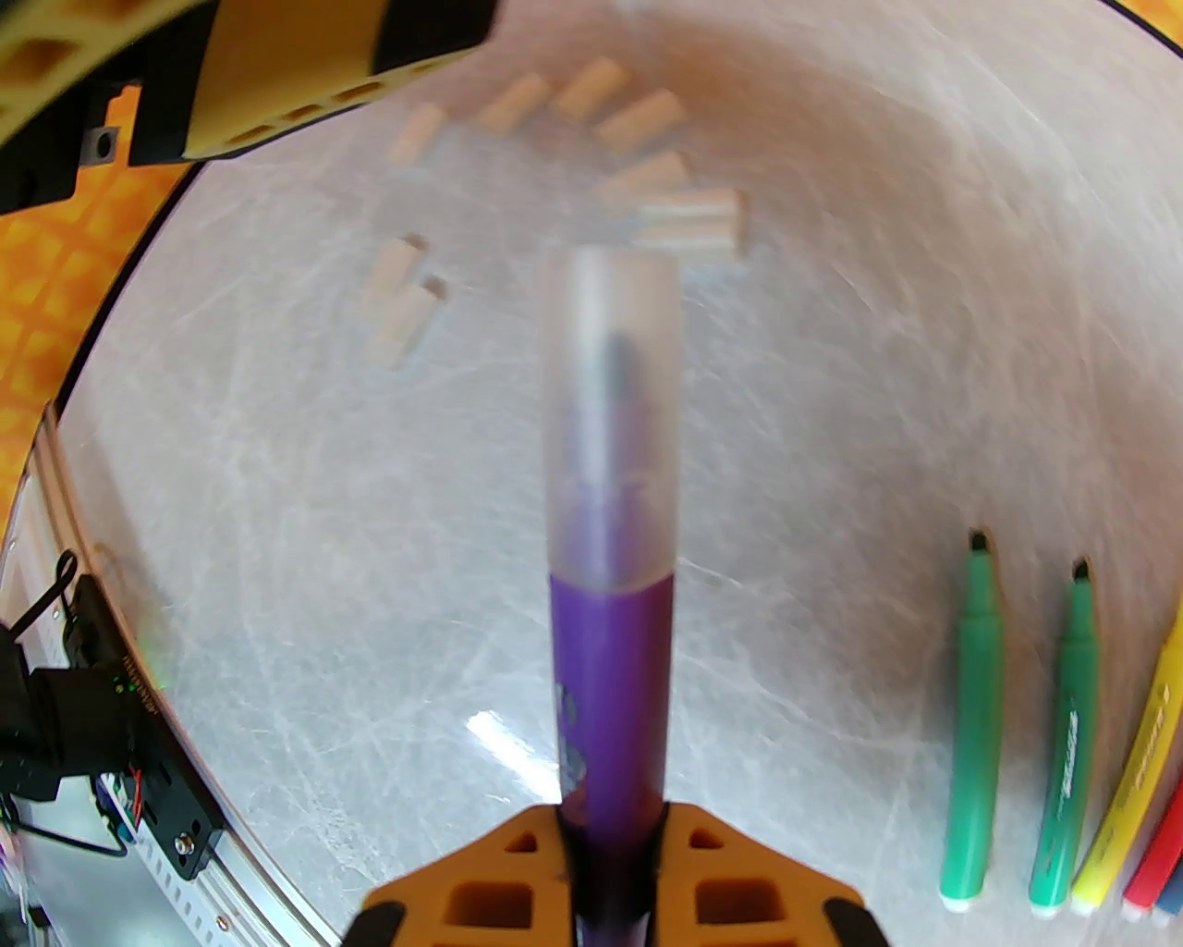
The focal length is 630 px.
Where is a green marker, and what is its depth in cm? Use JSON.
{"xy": [980, 629], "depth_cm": 15.6}
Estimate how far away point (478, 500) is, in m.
0.220
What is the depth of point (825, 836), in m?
0.168
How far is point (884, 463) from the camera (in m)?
0.184
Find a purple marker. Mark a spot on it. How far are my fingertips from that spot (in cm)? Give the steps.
Where the fingertips would meet: at (609, 816), depth ≈ 9.0 cm
Purple marker: at (614, 303), depth ≈ 6.6 cm
Ahead = object depth - fingertip depth = 6.6 - 9.0 = -2.4 cm
Right of the fingertips ≈ 0.0 cm
Down from the fingertips ≈ -7.1 cm
Straight-line distance = √(ahead² + right² + down²) = √((-2.4)² + 0.0² + (-7.1)²) = 7.5 cm
